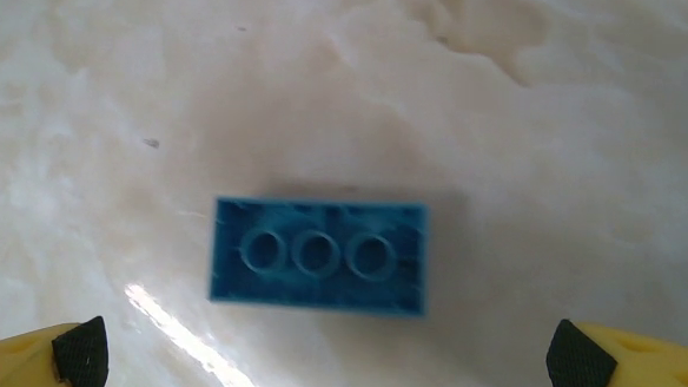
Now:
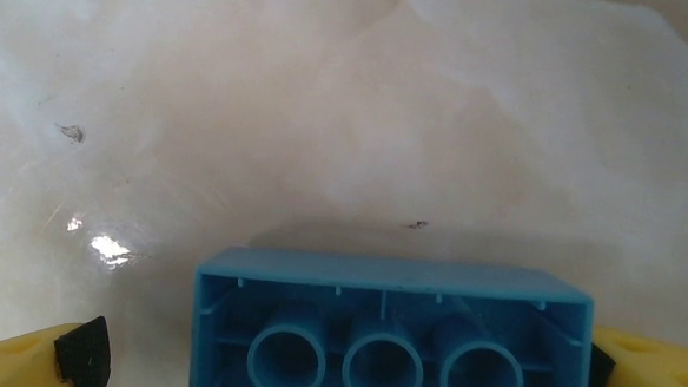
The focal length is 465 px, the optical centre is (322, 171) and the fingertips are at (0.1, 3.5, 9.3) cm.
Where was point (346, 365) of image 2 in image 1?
[295, 247]
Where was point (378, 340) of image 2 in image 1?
[314, 236]
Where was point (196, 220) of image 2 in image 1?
[221, 188]
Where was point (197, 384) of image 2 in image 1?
[214, 261]
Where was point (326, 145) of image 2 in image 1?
[297, 142]
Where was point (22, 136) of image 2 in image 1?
[123, 147]
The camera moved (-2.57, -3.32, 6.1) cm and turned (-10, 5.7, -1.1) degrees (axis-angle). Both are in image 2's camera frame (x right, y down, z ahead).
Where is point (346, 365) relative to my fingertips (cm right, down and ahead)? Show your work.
Same point in image 1: (295, 247)
Lens distortion: small
Corrected for the turn = (295, 247) rotated by (10, -5.7, 1.1) degrees = (248, 165)
Disparity in y = 165 - 365 = -200 px
Pixels from centre = 165 - 171 = -6 px
Depth = (focal length · move down - pixels from centre · move ahead) / disparity = (465 · (-3.32) - (-6) · 6.1) / (-200) = (-1543.8 - (-36.6)) / (-200) = -1507.2 / (-200) = 7.5 cm
Right of the camera = (x - centre x) · depth / focal length = (346 - 322) · 7.5 / 465 = 0.4 cm
Down from the camera = (y - centre y) · depth / focal length = (365 - 171) · 7.5 / 465 = 3.1 cm
Offset = (right, down, depth) - fingertips = (0.4, 3.1, 7.5) - (0.1, 3.5, 9.3) = (0.3, -0.4, -1.8) cm
Between the fingers? maybe
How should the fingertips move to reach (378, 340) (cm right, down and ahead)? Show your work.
Same point in image 1: (314, 236)
Lens distortion: small
Corrected for the turn = (314, 236) rotated by (10, -5.7, 1.1) degrees = (267, 154)
Disparity in y = 154 - 340 = -186 px
Pixels from centre = 154 - 171 = -17 px
Depth = (focal length · move down - pixels from centre · move ahead) / disparity = (465 · (-3.32) - (-17) · 6.1) / (-186) = (-1543.8 - (-103.7)) / (-186) = -1440.1 / (-186) = 7.7 cm
Right of the camera = (x - centre x) · depth / focal length = (378 - 322) · 7.7 / 465 = 0.9 cm
Down from the camera = (y - centre y) · depth / focal length = (340 - 171) · 7.7 / 465 = 2.8 cm
Offset = (right, down, depth) - fingertips = (0.9, 2.8, 7.7) - (0.1, 3.5, 9.3) = (0.8, -0.7, -1.6) cm
Between the fingers? maybe
